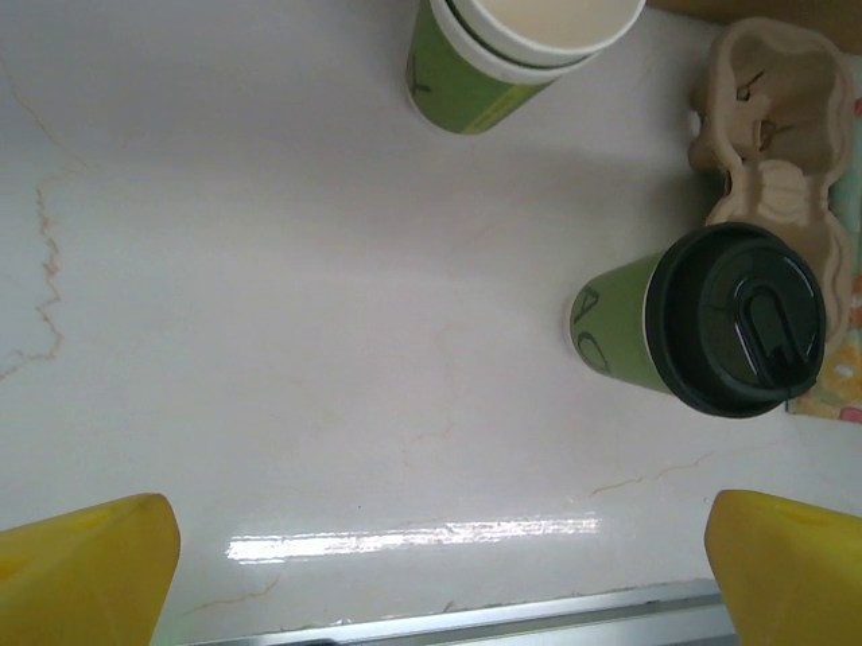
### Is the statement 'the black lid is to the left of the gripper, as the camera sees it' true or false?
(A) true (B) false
B

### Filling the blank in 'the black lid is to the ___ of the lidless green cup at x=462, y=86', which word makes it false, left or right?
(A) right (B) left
B

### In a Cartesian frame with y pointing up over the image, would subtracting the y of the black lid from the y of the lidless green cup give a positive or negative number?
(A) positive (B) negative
A

